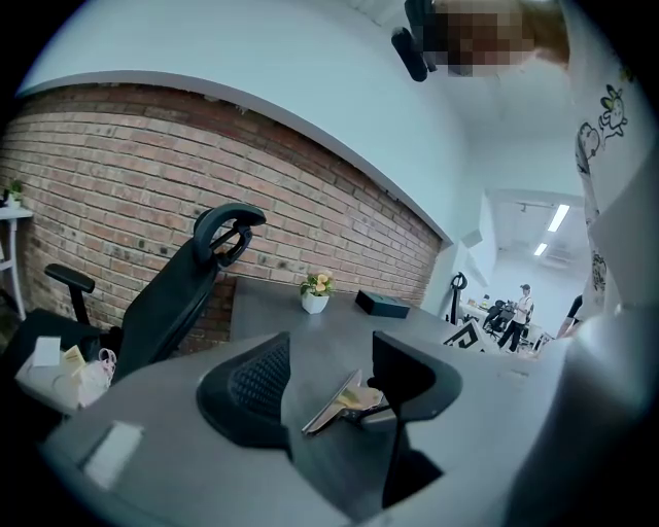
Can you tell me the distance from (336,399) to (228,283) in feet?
1.976

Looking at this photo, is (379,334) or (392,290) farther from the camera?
(392,290)

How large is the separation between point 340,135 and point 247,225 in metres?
0.525

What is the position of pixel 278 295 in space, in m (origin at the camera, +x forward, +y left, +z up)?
(0.563, 0.194, -0.133)

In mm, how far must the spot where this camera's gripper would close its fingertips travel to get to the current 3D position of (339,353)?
290

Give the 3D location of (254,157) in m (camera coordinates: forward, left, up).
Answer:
(0.529, 0.305, 0.417)

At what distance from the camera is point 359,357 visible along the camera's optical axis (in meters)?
0.347

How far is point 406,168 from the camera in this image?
760mm

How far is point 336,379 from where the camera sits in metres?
0.258

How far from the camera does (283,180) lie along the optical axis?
609mm

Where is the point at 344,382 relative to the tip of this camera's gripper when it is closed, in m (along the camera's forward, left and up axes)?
(0.145, -0.020, -0.182)

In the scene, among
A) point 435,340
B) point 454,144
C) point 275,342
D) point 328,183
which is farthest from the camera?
point 454,144

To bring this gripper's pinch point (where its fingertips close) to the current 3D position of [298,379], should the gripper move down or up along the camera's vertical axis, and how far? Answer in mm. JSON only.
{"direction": "down", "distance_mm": 158}

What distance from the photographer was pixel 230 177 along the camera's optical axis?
50.5 cm

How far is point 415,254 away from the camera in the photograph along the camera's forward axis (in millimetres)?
1207

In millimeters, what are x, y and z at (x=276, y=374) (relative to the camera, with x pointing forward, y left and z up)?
(74, 30, -64)

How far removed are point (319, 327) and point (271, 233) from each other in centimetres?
43.6

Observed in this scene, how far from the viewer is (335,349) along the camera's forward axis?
0.355 meters

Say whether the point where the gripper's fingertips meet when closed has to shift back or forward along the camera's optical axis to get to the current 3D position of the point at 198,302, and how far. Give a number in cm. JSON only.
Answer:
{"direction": "forward", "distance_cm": 5.4}

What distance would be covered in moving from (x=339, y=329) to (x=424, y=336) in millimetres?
411

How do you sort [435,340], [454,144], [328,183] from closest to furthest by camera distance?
[435,340] → [328,183] → [454,144]

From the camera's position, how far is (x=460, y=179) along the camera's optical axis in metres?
1.179

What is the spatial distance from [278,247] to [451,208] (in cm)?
145.2

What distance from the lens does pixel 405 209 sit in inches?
40.24

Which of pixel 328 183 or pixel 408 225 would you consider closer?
pixel 328 183

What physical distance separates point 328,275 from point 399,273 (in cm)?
81.4

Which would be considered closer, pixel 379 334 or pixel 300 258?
pixel 379 334
